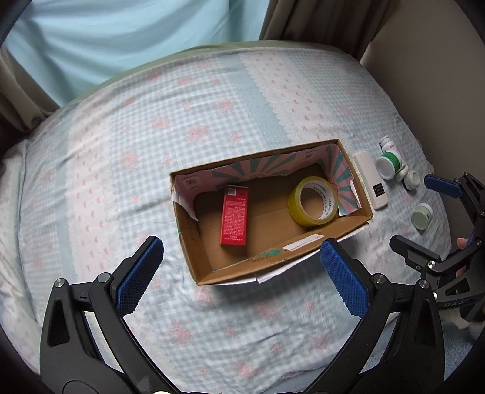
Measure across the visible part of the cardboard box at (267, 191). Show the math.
Actual size ≈ 16.7 cm
Endpoints: (259, 152), (284, 264)
Apparent size = √((284 - 259)² + (264 - 152)²) = 115 px
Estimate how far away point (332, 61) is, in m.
0.513
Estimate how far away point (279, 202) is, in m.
0.350
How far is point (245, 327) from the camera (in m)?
0.273
